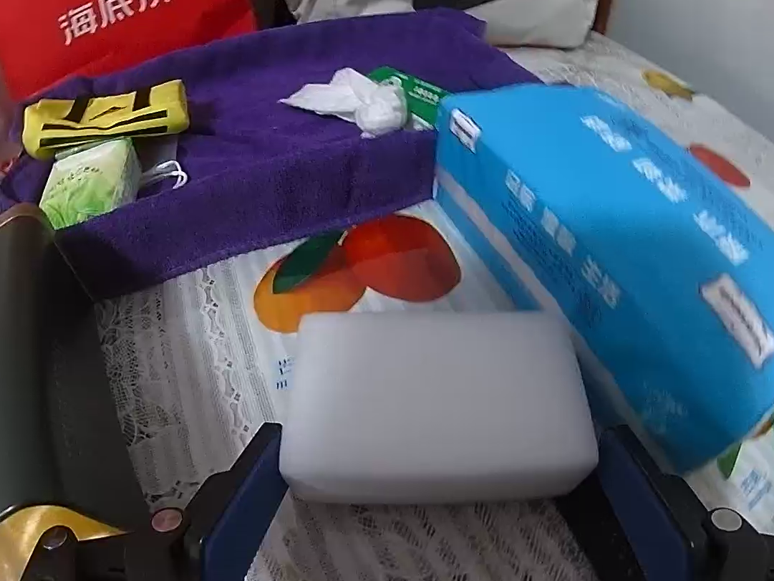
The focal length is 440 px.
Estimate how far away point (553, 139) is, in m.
0.140
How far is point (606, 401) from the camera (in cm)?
13.1
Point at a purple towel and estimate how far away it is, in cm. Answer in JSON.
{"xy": [272, 170], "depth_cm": 15.6}
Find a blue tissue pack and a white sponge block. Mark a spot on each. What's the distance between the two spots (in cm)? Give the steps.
Blue tissue pack: at (694, 313), depth ≈ 10.1 cm
White sponge block: at (407, 407), depth ≈ 10.7 cm
Offset across the image ≈ 7.7 cm
Depth offset = 10.7 − 10.1 = 0.6 cm
Straight-line distance = √(offset across the image² + depth offset²) = √(7.7² + 0.6²) = 7.7 cm
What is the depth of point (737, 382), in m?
0.090
